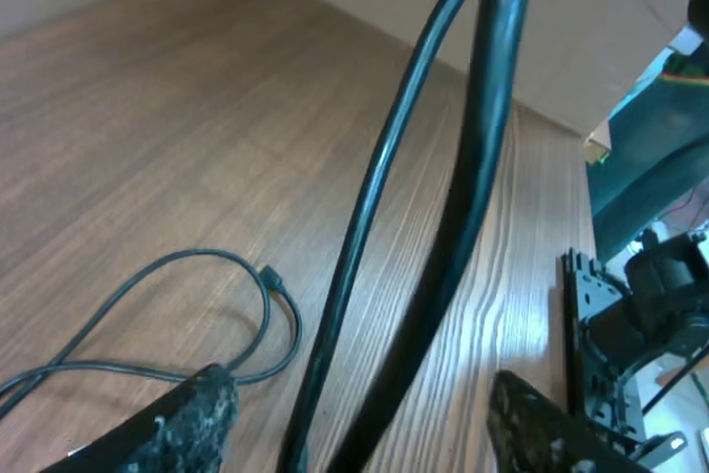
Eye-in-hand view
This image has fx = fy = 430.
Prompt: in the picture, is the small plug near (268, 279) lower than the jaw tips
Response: No.

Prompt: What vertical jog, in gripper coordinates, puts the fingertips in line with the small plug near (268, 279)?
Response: Go 14 cm down.

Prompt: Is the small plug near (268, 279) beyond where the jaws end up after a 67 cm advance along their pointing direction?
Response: No

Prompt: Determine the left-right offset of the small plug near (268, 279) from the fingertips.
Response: Close to 9 cm to the left.

